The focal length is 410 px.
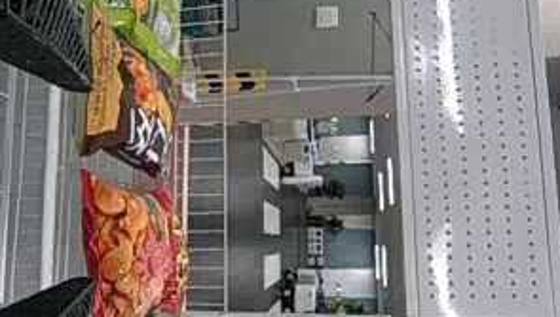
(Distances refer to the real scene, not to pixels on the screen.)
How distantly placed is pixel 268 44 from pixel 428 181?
198.2cm

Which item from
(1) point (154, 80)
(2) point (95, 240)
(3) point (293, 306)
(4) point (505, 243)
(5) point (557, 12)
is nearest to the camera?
(2) point (95, 240)

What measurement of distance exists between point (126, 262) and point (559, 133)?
125.85 inches

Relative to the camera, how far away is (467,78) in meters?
0.580

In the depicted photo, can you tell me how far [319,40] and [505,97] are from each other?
187.0 cm

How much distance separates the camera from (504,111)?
0.564 meters

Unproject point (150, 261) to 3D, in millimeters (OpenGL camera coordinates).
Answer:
(-121, -96, -373)

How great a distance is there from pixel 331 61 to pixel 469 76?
178.2 centimetres

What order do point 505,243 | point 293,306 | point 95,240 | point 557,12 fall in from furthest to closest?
point 293,306 > point 557,12 > point 505,243 > point 95,240

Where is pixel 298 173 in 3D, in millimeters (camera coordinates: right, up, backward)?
(384, -329, -8697)

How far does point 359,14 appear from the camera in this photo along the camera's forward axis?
2.339 meters

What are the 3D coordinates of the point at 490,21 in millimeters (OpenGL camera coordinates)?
(289, 187, -596)

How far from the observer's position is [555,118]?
2.877m

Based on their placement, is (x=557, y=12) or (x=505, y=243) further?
(x=557, y=12)

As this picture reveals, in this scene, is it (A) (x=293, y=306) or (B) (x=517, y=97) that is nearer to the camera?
(B) (x=517, y=97)

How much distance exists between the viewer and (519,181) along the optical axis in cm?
53.8

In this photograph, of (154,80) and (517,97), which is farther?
(517,97)

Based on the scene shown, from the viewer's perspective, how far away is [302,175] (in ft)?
28.473

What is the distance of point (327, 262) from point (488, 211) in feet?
36.904

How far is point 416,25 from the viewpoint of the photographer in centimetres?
60.3

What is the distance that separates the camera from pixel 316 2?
239.6 centimetres

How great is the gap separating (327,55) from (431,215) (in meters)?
1.894

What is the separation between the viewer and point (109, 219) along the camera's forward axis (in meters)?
0.335
